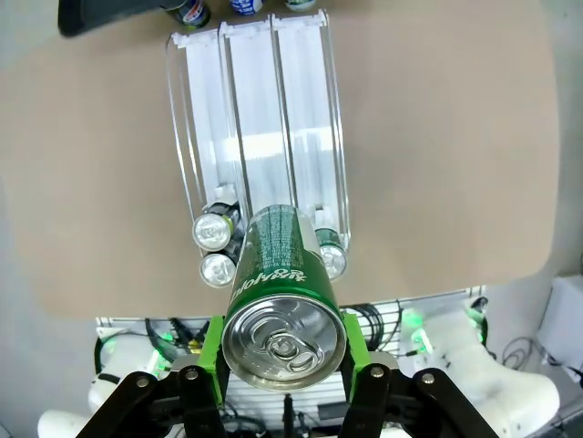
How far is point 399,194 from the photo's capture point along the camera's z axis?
0.536 metres

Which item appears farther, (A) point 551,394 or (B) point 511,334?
(B) point 511,334

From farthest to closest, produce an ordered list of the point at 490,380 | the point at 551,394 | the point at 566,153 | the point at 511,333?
the point at 511,333 → the point at 566,153 → the point at 490,380 → the point at 551,394

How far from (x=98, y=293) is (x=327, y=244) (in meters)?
0.499

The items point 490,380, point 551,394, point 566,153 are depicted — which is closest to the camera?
point 551,394

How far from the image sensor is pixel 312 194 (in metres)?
0.529

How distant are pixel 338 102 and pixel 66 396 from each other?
2.731 metres

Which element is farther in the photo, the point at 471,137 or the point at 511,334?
the point at 511,334

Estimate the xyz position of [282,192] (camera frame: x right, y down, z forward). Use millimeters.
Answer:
(-14, -56, 529)

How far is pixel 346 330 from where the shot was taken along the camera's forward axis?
122 mm

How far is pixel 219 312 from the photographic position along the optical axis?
0.609m

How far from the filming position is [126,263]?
582mm

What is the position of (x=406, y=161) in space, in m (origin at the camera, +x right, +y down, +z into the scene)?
(0.190, -0.109, 0.518)

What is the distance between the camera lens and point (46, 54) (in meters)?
0.455

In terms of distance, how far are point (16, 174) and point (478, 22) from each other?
957mm

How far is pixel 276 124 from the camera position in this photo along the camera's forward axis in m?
0.498

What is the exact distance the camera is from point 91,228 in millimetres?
563

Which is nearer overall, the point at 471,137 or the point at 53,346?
the point at 471,137

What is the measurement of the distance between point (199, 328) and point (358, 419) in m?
0.784

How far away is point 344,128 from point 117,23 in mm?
440

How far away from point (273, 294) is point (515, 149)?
60.0cm

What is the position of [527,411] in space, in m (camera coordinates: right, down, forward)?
(0.408, 0.319, 0.403)

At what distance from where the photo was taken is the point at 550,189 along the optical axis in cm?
52.6
